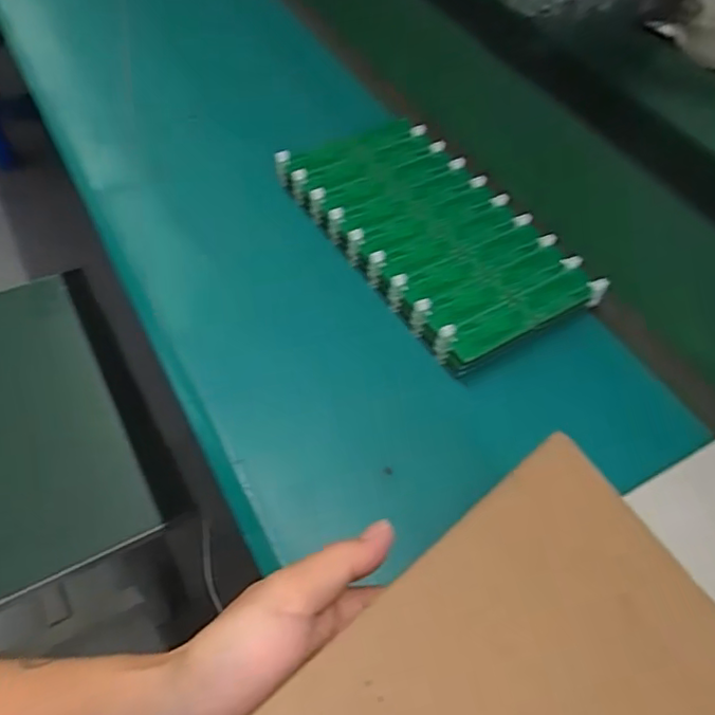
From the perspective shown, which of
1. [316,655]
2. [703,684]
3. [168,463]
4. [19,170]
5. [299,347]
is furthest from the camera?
[19,170]

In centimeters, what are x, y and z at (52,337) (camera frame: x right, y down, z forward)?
(-37.5, -2.4, 79.3)

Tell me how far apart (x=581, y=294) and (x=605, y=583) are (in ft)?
0.78

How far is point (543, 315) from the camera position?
461mm

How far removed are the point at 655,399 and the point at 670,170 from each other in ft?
1.01

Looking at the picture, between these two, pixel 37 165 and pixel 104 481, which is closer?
pixel 104 481

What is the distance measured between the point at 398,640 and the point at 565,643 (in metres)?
0.08

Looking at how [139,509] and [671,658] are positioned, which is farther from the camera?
[139,509]

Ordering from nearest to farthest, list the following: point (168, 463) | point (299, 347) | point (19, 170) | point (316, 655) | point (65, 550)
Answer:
point (316, 655), point (299, 347), point (65, 550), point (168, 463), point (19, 170)

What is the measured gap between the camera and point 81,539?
0.64m

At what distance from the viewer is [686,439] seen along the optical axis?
42.6 cm

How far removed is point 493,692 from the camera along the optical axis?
0.26 metres

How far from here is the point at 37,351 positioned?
2.562ft

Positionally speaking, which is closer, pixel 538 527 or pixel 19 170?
pixel 538 527

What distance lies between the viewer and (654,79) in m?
0.79

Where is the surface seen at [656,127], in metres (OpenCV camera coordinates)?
(0.296, -0.228, 0.639)

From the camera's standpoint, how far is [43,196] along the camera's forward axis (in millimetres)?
1672

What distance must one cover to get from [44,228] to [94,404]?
1179 mm

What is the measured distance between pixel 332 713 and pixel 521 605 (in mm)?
94

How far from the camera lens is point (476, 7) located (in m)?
0.83

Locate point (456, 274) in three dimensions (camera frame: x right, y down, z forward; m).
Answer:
(0.073, -0.061, 0.478)

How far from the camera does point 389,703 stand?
9.76 inches

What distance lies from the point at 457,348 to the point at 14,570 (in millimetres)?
480
